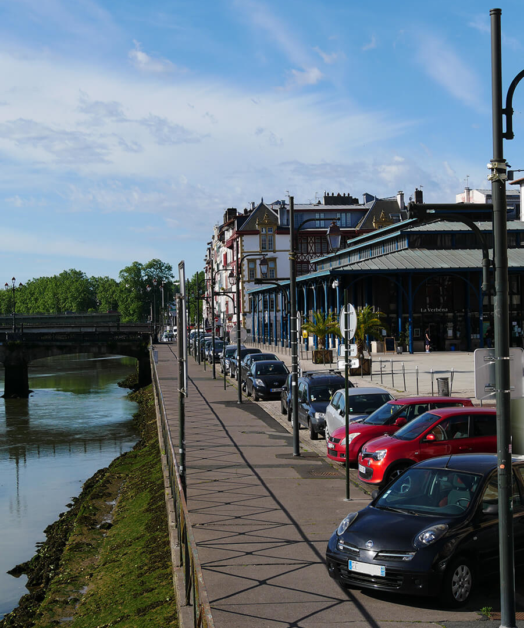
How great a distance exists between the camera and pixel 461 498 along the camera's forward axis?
9344 mm

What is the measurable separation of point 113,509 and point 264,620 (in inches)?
513

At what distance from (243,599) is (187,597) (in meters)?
0.63

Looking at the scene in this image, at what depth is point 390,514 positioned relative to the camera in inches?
370

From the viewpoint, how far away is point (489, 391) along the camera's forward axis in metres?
7.50

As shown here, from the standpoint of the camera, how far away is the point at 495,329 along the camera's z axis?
7.21 meters

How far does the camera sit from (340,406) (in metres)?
20.0

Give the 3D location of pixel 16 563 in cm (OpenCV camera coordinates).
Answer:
(-566, 576, 1814)

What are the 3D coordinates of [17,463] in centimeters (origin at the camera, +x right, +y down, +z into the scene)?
(-981, 601, 3158)

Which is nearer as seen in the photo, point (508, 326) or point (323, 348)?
point (508, 326)

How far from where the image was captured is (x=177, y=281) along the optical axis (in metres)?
11.3

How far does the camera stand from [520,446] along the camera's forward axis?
752 cm

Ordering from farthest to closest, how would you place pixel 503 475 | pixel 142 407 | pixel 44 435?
pixel 142 407, pixel 44 435, pixel 503 475

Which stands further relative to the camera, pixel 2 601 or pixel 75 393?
pixel 75 393

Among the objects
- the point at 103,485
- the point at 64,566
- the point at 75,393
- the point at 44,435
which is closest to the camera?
the point at 64,566

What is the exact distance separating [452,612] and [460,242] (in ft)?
188

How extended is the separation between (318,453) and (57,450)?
18037 millimetres

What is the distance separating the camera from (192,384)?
138 feet

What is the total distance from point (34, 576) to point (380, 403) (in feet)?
30.7

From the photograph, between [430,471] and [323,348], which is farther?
[323,348]

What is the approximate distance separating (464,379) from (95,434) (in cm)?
1797

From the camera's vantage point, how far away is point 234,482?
15.7 metres

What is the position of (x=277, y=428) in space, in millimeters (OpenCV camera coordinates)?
(472, 3568, 24547)
